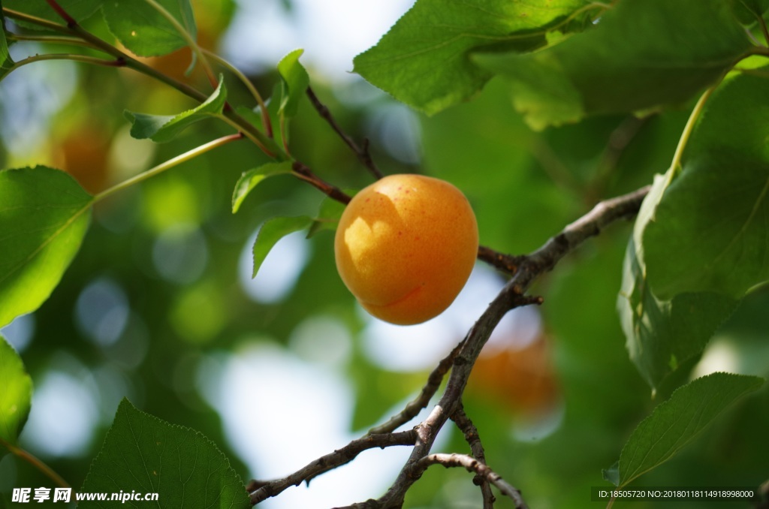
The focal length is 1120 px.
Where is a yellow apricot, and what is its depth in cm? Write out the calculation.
Location: (406, 247)
Edges: (378, 317), (432, 178)
Apparent size = sqrt((432 - 378)^2 + (317 - 178)^2) = 149 px
Real size ≈ 4.2 cm
Distance = focal length * real size / apparent size = 1120 * 4.2 / 149 = 31.6 cm
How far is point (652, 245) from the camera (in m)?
0.279
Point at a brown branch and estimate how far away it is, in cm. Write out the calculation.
Location: (422, 395)
Edges: (373, 434), (463, 340)
Apparent size = sqrt((463 - 373)^2 + (434 - 340)^2) = 130 px
Real size ≈ 3.8 cm
Distance = focal length * real size / apparent size = 1120 * 3.8 / 130 = 32.7 cm
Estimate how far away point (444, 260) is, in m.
0.310
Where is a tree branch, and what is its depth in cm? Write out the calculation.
Location: (328, 464)
Edges: (251, 495), (413, 430)
Apparent size = sqrt((413 - 251)^2 + (495 - 430)^2) = 175 px
Real size ≈ 4.4 cm
Distance = focal length * real size / apparent size = 1120 * 4.4 / 175 = 28.2 cm
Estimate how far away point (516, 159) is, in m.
0.509
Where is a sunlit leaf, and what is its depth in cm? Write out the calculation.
Location: (661, 317)
Edges: (657, 177), (675, 369)
Apparent size = sqrt((675 - 657)^2 + (369 - 177)^2) = 193 px
Real size ≈ 5.3 cm
Distance = focal length * real size / apparent size = 1120 * 5.3 / 193 = 30.8 cm
